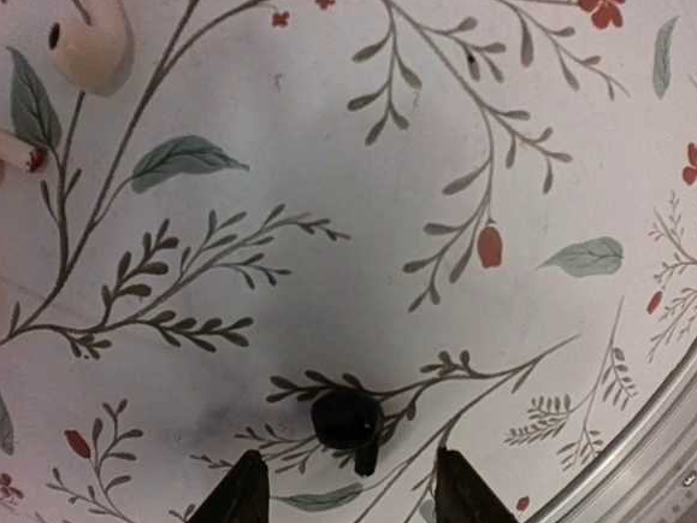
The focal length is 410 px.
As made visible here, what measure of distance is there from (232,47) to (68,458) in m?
0.129

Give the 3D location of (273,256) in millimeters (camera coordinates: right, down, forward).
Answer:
(-17, -1, 92)

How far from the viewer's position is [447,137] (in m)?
0.089

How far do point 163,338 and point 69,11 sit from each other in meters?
0.085

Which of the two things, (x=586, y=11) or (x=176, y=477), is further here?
(x=176, y=477)

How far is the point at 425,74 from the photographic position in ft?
0.278

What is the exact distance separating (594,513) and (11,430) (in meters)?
0.234

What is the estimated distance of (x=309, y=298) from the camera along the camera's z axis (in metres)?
0.096

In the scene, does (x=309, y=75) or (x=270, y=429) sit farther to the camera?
(x=270, y=429)

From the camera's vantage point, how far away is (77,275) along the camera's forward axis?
87 millimetres

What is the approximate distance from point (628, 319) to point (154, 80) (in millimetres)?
149

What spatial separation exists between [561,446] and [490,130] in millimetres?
109

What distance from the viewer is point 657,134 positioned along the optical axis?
3.74 inches

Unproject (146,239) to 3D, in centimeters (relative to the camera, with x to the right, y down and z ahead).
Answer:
(-4.7, -0.5, 8.7)

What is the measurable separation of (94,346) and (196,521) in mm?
55

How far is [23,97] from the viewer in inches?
2.89

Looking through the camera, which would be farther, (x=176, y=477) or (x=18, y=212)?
(x=176, y=477)

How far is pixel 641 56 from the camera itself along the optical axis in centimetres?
8.8

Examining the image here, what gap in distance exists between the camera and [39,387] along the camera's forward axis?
93 mm

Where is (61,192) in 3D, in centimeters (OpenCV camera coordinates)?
(-6.9, -1.7, 8.1)

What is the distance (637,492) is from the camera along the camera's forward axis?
0.141m
